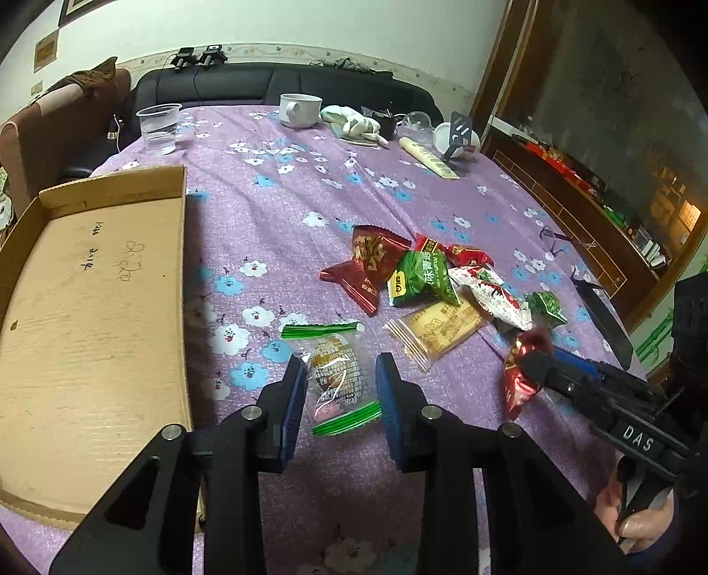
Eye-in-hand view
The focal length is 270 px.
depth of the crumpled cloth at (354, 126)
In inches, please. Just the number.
17.7
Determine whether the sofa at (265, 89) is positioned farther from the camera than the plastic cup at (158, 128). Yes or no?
Yes
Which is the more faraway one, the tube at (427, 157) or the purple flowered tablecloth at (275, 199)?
tube
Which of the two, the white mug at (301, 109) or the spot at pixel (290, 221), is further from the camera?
white mug at (301, 109)
